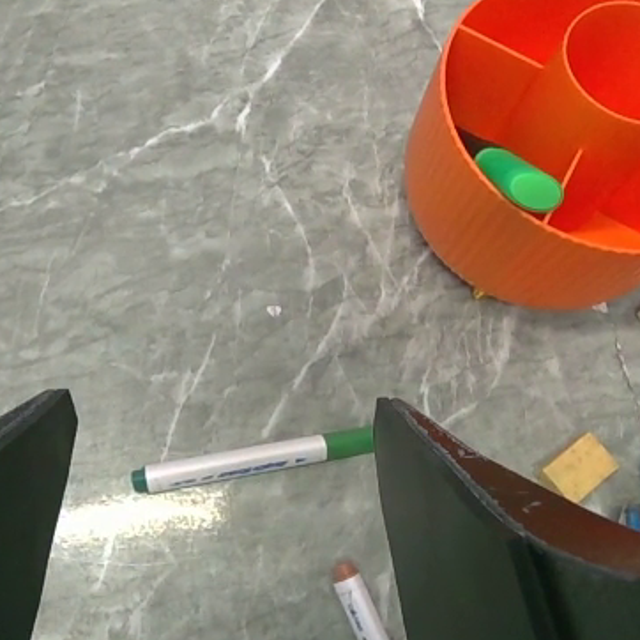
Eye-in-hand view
- How much reach is still needed along the approach axis to get level with the orange organiser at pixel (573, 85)? Answer in a sentence.
- Depth-wise, along the approach, the orange organiser lies in front of the fingers by 0.169 m.
- By how much should the gripper move forward to bring its tips level with the green cap at pixel (518, 181)? Answer in a sentence.
- To be level with the green cap at pixel (518, 181), the gripper must still advance 0.139 m.
- What's the sideways correction so the jaws line up with the orange organiser? Answer in a sentence.
- For the fingers to line up with the orange organiser, the hand should shift 0.132 m to the right.
